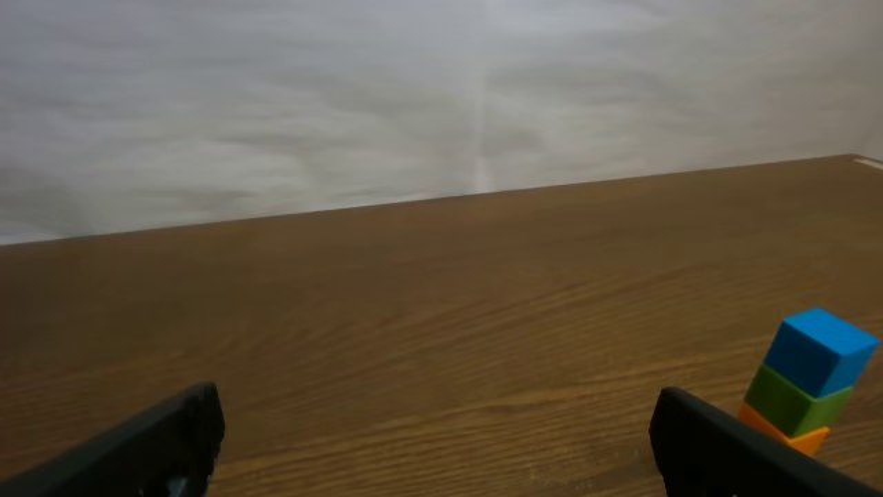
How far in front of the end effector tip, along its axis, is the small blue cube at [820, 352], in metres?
0.124
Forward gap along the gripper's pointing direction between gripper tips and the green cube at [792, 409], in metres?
0.119
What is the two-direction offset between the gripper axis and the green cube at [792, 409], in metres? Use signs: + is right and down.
0.190, 0.111
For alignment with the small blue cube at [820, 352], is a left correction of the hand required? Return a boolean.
false
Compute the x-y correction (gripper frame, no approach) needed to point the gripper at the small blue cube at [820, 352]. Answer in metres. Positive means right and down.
0.194, 0.076
